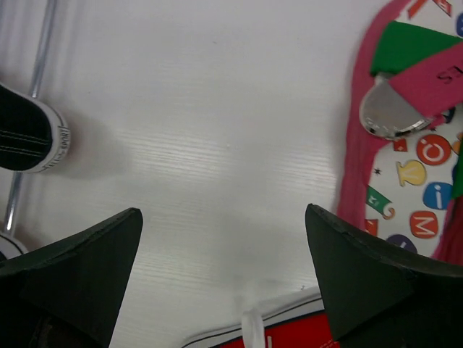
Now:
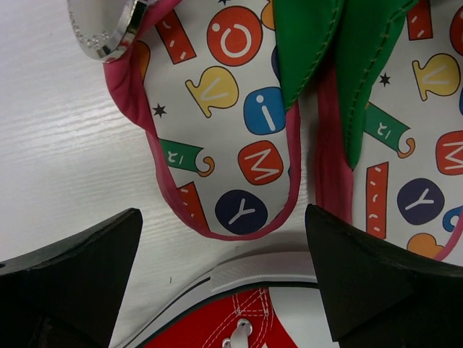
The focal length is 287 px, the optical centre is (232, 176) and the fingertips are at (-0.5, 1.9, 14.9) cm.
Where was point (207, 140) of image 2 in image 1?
[395, 198]
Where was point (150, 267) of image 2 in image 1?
[292, 273]
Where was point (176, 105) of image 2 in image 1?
[386, 172]
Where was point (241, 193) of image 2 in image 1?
[405, 239]
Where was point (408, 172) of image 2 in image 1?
out of view
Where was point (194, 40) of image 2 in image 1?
[409, 143]
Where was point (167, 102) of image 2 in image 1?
[382, 168]
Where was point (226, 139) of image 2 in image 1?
[407, 202]
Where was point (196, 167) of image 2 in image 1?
[383, 211]
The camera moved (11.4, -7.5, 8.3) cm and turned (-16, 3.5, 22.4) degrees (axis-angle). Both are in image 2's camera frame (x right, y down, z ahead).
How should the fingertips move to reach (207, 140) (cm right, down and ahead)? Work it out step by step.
Match in image 1: (395, 198)
Lens distortion: small
With the camera's turn undone = (395, 198) rotated by (16, -3.5, -22.4) degrees = (360, 57)
Parallax in x = 360 - 207 = 153 px
Pixels from centre = 360 - 232 = 128 px
Depth = (focal length * move right - pixels from centre * move ahead) / parallax = (287 * 11.4 - 128 * 8.3) / 153 = (3271.8 - 1062.4) / 153 = 2209.4 / 153 = 14.4 cm
Right of the camera = (x - centre x) * depth / focal length = (207 - 232) * 14.4 / 287 = -1.3 cm
Down from the camera = (y - centre y) * depth / focal length = (140 - 176) * 14.4 / 287 = -1.8 cm
From the fingertips = (right, down, depth) - fingertips = (-1.3, -1.8, 14.4) - (-0.5, 1.9, 14.9) = (-0.8, -3.7, -0.5) cm
Would closing now pinch that exact spot? no
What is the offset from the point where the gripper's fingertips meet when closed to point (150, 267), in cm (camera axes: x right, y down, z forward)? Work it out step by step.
Match in image 1: (292, 273)
Lens distortion: small
With the camera's turn undone = (292, 273) rotated by (16, -3.5, -22.4) degrees = (288, 166)
Parallax in x = 288 - 150 = 138 px
Pixels from centre = 288 - 232 = 56 px
Depth = (focal length * move right - pixels from centre * move ahead) / parallax = (287 * 11.4 - 56 * 8.3) / 138 = (3271.8 - 464.8) / 138 = 2807 / 138 = 20.3 cm
Right of the camera = (x - centre x) * depth / focal length = (150 - 232) * 20.3 / 287 = -5.8 cm
Down from the camera = (y - centre y) * depth / focal length = (267 - 176) * 20.3 / 287 = 6.4 cm
From the fingertips = (right, down, depth) - fingertips = (-5.8, 6.4, 20.3) - (-0.5, 1.9, 14.9) = (-5.3, 4.5, 5.4) cm
Would closing now pinch that exact spot? no
